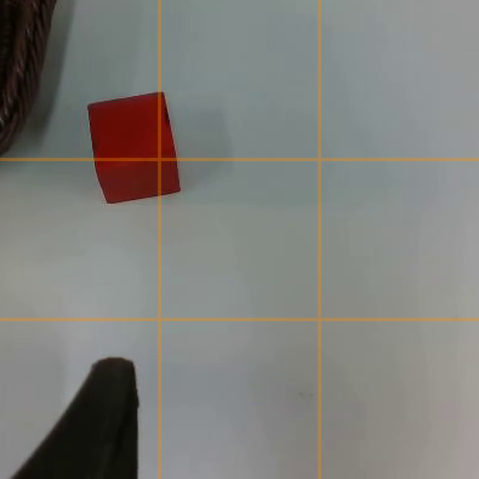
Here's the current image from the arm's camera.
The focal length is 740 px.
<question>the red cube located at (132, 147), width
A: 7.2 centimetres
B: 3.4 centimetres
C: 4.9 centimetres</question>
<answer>C: 4.9 centimetres</answer>
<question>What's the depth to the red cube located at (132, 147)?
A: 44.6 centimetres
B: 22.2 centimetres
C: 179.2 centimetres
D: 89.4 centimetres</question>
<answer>A: 44.6 centimetres</answer>
